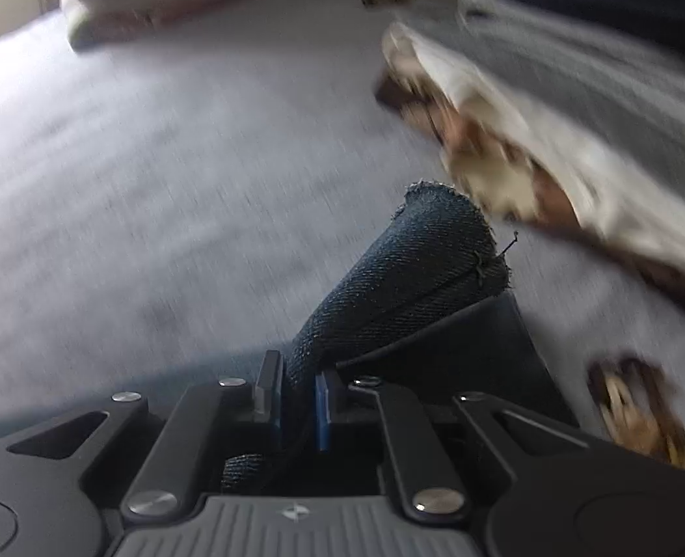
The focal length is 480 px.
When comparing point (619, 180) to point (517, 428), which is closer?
point (517, 428)

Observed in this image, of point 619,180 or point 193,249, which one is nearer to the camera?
point 619,180

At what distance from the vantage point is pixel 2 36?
1.771 metres

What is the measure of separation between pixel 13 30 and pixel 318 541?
8.887 ft

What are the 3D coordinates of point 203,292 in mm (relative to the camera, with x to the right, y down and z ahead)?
(-94, 10, 319)

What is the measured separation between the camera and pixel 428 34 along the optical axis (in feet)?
1.196

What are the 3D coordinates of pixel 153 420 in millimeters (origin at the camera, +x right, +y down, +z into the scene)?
(-35, 27, 83)

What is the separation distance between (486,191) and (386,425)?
0.298 meters

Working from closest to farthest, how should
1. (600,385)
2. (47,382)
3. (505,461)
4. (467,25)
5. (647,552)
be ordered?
(647,552), (505,461), (600,385), (47,382), (467,25)

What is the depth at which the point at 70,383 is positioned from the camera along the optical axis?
27.0cm

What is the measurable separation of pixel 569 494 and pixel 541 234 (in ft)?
0.976

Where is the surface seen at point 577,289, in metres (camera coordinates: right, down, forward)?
(0.155, 0.009, 0.292)

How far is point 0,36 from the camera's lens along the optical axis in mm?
1762

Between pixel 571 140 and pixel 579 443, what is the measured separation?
0.268 meters

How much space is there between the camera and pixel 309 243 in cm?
34.3

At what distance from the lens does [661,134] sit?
230 mm

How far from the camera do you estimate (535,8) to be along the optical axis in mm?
274

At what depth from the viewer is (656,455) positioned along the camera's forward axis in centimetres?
20.0

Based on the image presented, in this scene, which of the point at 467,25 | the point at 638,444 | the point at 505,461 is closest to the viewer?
the point at 505,461

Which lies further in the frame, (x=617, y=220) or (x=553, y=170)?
(x=553, y=170)

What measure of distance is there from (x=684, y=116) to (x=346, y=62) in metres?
0.429

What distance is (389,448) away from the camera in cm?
7.5

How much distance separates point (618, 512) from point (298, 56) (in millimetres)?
633
